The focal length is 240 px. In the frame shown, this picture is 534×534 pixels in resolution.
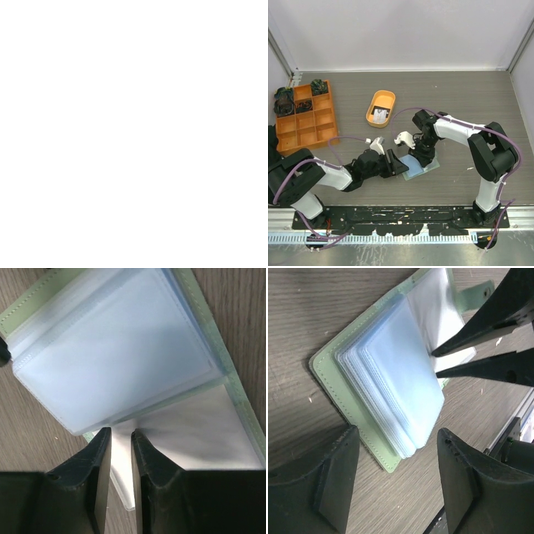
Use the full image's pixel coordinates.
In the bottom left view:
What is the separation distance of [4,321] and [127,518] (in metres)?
0.17

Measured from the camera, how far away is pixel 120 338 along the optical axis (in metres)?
0.11

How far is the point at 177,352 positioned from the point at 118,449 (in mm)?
80

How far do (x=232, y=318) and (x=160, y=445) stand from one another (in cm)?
8.0

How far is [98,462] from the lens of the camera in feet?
0.29

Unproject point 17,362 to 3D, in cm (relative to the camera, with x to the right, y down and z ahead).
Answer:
(-6.3, -2.1, 12.7)

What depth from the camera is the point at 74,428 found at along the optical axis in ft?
0.48

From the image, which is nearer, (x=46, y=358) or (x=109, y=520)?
(x=46, y=358)

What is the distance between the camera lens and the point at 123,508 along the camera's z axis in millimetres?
196

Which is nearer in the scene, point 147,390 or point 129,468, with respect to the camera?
point 147,390

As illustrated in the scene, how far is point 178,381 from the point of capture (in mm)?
118

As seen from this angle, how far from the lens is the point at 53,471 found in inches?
3.16

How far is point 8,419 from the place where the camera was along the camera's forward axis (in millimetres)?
179

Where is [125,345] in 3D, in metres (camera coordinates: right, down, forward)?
(-0.004, -0.026, 0.112)

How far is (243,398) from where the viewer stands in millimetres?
123

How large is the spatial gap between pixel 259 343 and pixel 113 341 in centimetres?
6.6

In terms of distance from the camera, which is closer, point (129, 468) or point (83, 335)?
point (83, 335)
